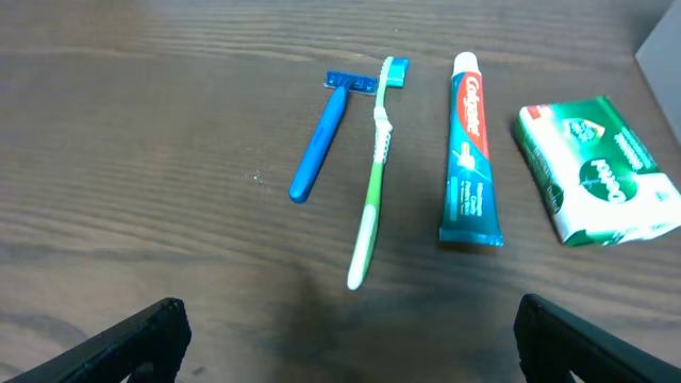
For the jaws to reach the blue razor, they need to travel 0.5 cm right, 3.0 cm up and 20.3 cm forward.
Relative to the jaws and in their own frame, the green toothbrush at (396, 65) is 4.2 cm right, 4.3 cm up and 21.2 cm forward.
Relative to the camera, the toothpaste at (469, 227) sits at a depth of 19.3 cm.
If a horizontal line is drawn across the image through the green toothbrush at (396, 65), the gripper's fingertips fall below it.
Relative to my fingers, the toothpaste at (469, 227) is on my right.
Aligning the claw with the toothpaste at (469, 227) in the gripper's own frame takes 7.2 cm right and 3.0 cm down.
